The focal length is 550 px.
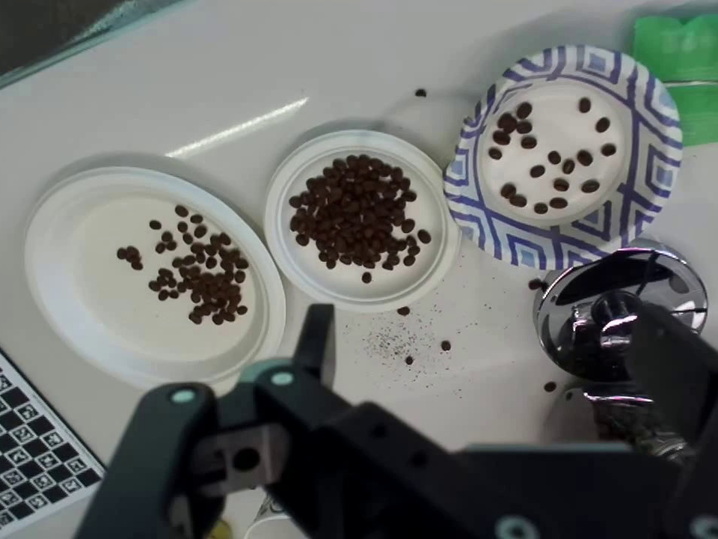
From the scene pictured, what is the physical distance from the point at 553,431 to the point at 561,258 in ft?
0.601

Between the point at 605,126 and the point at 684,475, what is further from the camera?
the point at 605,126

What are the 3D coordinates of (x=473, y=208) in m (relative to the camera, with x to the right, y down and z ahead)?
(0.080, -0.043, 0.383)

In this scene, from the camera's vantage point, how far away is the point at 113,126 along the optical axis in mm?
418

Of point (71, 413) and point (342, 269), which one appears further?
point (71, 413)

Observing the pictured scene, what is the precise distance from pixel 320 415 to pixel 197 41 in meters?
0.349

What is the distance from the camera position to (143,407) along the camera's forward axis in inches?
4.22

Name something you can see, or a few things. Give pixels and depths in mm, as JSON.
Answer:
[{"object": "chrome lid", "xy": [674, 272], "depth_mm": 403}, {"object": "oval white plate", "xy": [96, 314], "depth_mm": 503}, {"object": "container", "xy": [630, 424], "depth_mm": 392}, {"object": "small round white plate", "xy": [361, 294], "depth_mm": 454}, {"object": "patterned bowl", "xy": [652, 143], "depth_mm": 348}]

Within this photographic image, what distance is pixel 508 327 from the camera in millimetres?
457

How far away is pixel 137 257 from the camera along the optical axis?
1.532 ft

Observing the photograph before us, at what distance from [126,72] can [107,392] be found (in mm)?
317

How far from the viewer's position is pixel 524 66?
326 millimetres

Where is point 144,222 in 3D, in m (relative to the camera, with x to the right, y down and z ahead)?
(-0.173, -0.038, 0.451)

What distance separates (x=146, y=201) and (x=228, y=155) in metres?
0.081

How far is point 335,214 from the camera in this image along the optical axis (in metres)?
0.421

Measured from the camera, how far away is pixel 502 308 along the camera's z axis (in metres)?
0.449

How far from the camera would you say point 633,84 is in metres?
0.325

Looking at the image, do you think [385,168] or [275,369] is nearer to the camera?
[275,369]
